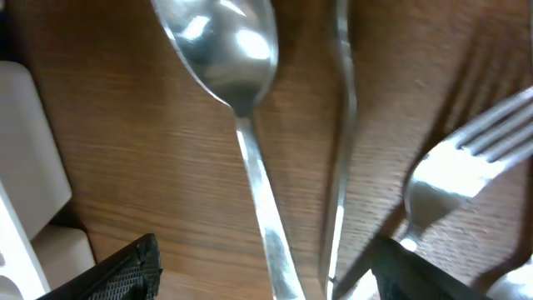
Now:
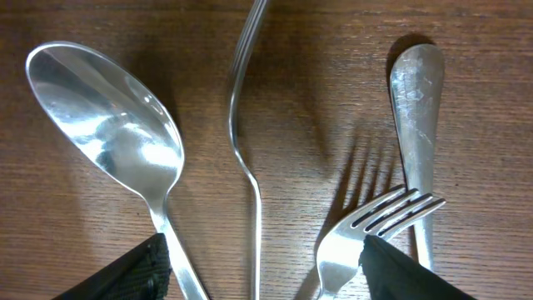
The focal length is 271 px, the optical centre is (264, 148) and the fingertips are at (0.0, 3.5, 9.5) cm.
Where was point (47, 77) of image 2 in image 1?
out of view
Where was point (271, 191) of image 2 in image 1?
[365, 108]
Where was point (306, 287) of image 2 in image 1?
[388, 224]
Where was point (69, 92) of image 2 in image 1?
out of view
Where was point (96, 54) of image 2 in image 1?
out of view
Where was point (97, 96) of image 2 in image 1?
out of view
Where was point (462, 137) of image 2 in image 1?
out of view
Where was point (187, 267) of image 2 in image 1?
[267, 191]
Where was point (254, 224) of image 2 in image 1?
[342, 145]
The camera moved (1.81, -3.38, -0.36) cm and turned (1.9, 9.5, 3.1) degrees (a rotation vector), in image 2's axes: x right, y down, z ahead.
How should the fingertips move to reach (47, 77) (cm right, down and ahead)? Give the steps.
Match in image 1: out of view, so can't triangulate
Depth by eye ≈ 9.3 cm
Right of the camera = (x - centre x) * depth / focal length = (47 - 264) * 9.3 / 271 = -7.4 cm
Down from the camera = (y - centre y) * depth / focal length = (77 - 148) * 9.3 / 271 = -2.4 cm
From the fingertips = (right, down, depth) - fingertips = (-7.4, -2.4, 9.3) - (0.0, 3.5, 9.5) = (-7.4, -5.9, -0.2) cm
Between the fingers? no
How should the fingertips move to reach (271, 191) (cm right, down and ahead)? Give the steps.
Match in image 1: (365, 108)
Lens distortion: small
Without the rotation = (365, 108) rotated by (-1.9, -9.5, -3.1) degrees = (314, 115)
Disparity in y = 115 - 191 = -76 px
Pixels from centre = 115 - 148 = -33 px
Depth = (focal length * move down - pixels from centre * move ahead) / disparity = (271 * (-3.38) - (-33) * (-0.36)) / (-76) = (-915.98 - 11.88) / (-76) = -927.86 / (-76) = 12.2 cm
Right of the camera = (x - centre x) * depth / focal length = (271 - 264) * 12.2 / 271 = 0.3 cm
Down from the camera = (y - centre y) * depth / focal length = (191 - 148) * 12.2 / 271 = 1.9 cm
From the fingertips = (right, down, depth) - fingertips = (0.3, 1.9, 12.2) - (0.0, 3.5, 9.5) = (0.3, -1.6, 2.7) cm
Between the fingers? no
